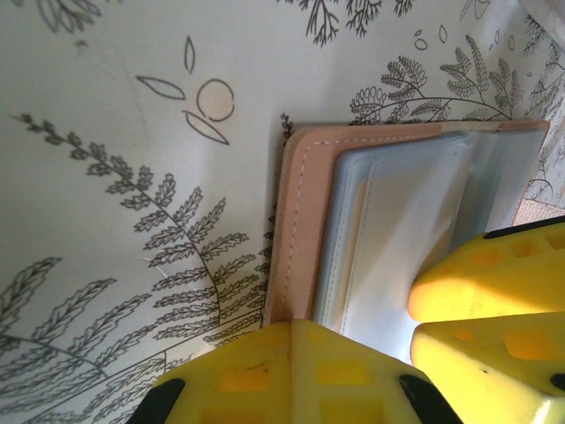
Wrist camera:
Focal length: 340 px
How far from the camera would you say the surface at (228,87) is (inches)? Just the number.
2.4
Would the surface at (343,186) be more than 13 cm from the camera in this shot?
No
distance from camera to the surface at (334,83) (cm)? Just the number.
7.6
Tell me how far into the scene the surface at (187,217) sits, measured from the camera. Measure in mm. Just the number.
65
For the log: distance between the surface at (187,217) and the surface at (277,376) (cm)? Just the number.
3.4
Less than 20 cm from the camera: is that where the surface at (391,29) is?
Yes
